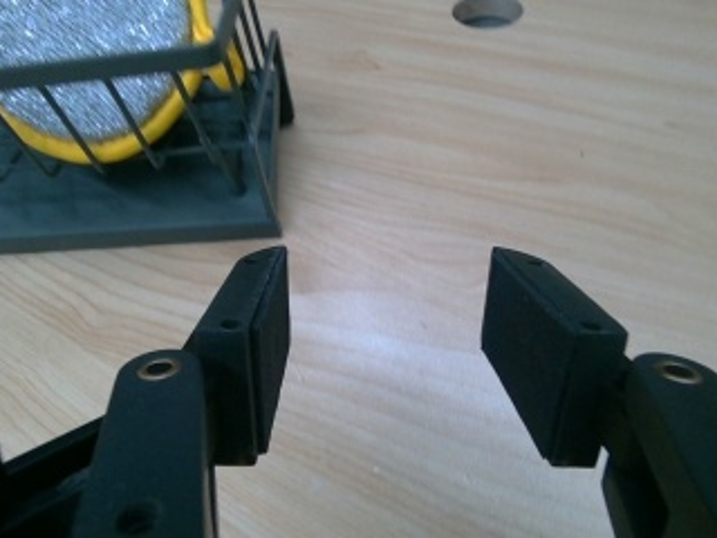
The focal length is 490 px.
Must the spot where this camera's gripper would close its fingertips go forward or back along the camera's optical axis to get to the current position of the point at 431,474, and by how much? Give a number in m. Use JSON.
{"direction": "forward", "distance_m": 0.066}

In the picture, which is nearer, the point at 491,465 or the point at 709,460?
the point at 709,460

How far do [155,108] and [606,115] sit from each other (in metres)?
0.239

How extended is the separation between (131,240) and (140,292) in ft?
0.103

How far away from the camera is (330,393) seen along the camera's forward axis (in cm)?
20.0

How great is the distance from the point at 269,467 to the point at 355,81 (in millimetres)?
242

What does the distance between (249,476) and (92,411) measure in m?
0.078

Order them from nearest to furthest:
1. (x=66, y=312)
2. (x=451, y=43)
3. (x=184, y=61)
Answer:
(x=184, y=61)
(x=66, y=312)
(x=451, y=43)

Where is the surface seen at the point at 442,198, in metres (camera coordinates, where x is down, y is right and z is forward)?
(-0.037, 0.043, 0.254)

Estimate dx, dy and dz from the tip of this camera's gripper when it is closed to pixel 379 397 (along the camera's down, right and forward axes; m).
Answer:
(0.046, 0.002, 0.084)

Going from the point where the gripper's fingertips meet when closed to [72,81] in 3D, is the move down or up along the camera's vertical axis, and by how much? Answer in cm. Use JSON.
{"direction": "up", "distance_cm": 7.5}

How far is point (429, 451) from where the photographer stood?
183 millimetres

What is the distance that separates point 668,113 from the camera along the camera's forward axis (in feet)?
0.898

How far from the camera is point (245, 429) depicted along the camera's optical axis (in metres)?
0.076

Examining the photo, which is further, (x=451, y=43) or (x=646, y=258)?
(x=451, y=43)

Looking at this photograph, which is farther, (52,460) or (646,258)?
(646,258)

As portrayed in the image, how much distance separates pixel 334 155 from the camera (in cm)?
28.1

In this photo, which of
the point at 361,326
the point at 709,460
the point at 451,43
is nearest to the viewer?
the point at 709,460

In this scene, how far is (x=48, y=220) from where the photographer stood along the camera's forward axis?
254 millimetres

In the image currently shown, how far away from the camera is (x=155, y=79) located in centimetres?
20.2

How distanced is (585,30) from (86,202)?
1.085 ft

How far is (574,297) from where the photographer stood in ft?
0.274

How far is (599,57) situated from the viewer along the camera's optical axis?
0.309 m

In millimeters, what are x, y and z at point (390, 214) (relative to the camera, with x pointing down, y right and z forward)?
(-28, 16, 251)

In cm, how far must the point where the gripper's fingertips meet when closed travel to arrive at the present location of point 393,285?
11.4

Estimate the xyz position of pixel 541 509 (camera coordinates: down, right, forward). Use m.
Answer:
(0.083, 0.063, 0.169)

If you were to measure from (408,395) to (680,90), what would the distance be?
24.3 centimetres
